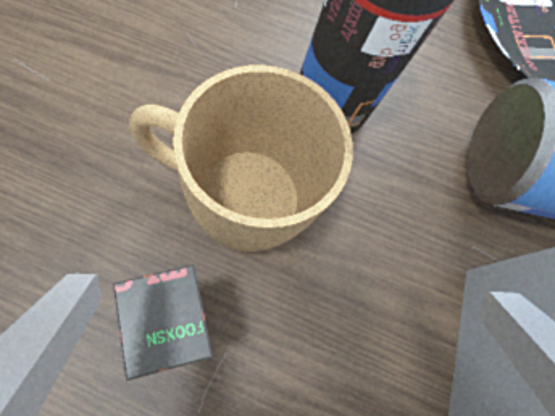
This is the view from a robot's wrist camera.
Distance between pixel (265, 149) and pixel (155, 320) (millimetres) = 133 millimeters
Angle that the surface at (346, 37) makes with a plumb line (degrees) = 0°
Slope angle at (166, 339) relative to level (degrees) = 0°
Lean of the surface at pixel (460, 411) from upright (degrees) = 0°
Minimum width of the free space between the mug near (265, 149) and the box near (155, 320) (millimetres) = 21 millimeters
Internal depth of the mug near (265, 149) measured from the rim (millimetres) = 76 millimeters
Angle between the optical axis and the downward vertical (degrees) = 20°
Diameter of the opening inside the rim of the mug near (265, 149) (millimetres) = 70 millimeters
